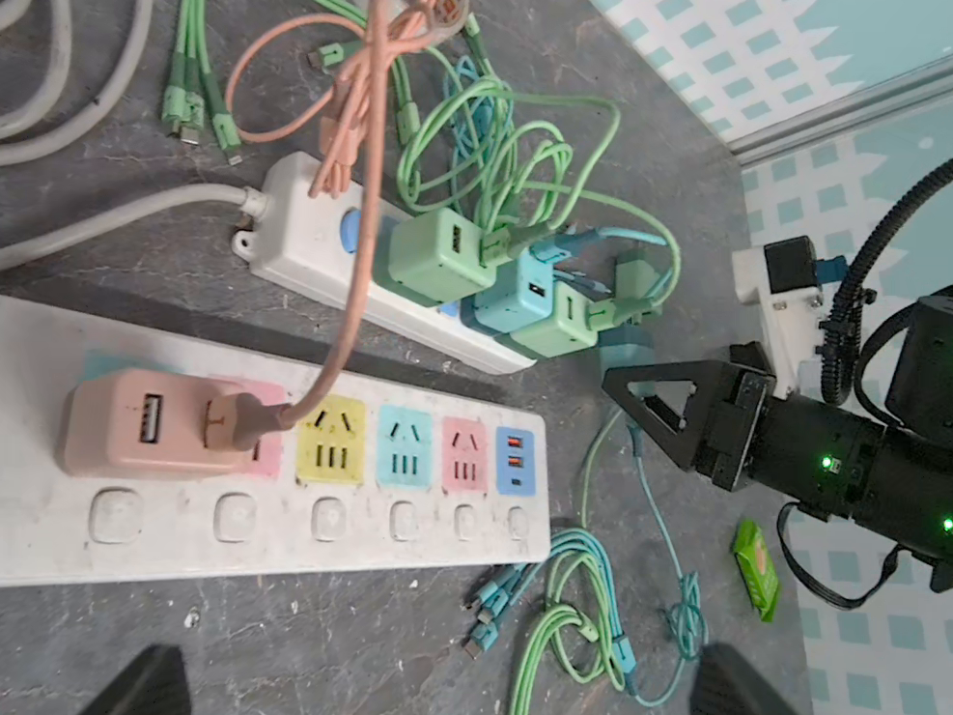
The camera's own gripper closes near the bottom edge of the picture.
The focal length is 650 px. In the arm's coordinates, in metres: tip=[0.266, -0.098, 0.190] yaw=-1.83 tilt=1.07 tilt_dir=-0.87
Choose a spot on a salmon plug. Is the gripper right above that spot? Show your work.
Salmon plug: pixel (138, 422)
Spot straight below the gripper: (44, 615)
Offset right in the image: about -0.007 m (measured parallel to the ground, though from here the point appears right of the landing spot)
Offset up in the image: about 0.048 m
Image right, in the arm's axes = (cos(yaw), sin(yaw)) = (cos(-1.83), sin(-1.83)) = (-0.256, -0.967)
Image up, in the arm's axes = (-sin(yaw), cos(yaw)) = (0.967, -0.256)
Move = offset right * image right + offset up * image up = -0.007 * (-0.256, -0.967) + 0.048 * (0.967, -0.256) = (0.048, -0.006) m
Goal = tip + move = (0.266, -0.098) + (0.048, -0.006) = (0.314, -0.104) m
Distance to move = sqrt(0.048^2 + (-0.006)^2) = 0.048 m
Lined up (within 0.02 m)? 0.048 >= 0.02, so no
